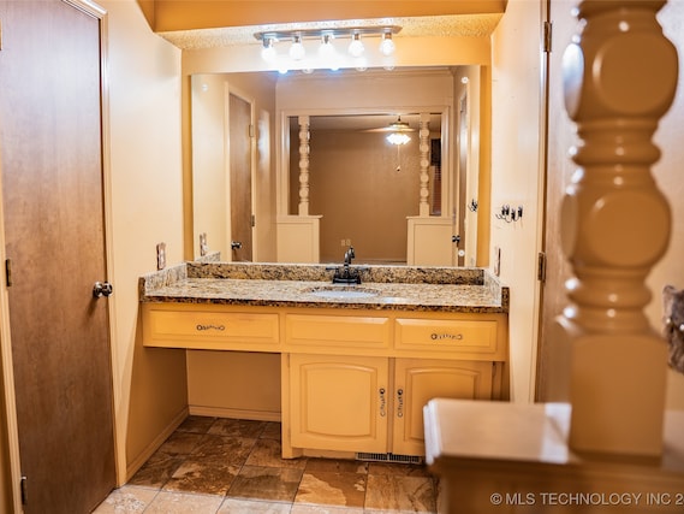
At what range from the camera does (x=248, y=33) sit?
2.55 m

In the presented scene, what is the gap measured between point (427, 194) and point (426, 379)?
102cm

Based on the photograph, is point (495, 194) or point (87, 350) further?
point (495, 194)

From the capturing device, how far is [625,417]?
52cm

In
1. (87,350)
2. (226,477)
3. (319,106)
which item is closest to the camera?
(87,350)

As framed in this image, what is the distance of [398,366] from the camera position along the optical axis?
2.36 m

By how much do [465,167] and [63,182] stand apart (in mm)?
1878

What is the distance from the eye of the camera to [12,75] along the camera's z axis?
5.11 feet

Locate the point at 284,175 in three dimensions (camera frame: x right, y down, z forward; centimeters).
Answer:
(-33, -46, 294)

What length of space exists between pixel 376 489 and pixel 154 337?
4.02 ft

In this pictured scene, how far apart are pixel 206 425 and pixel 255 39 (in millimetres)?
2091

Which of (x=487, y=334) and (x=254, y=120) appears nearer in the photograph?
(x=487, y=334)

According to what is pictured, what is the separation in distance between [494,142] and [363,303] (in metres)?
1.00

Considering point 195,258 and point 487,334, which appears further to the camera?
point 195,258

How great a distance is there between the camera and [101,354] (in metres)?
2.10

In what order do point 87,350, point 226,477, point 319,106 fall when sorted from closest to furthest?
point 87,350
point 226,477
point 319,106

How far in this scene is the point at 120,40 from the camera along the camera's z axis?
7.13 feet

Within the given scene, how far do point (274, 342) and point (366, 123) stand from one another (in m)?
1.29

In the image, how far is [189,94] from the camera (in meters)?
2.78

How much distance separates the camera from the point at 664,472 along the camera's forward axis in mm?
511

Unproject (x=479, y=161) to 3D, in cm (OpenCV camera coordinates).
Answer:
(68, -47, 262)

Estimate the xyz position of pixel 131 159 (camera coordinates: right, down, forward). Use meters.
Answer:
(-0.92, -0.43, 2.26)

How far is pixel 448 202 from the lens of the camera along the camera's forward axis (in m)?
2.82
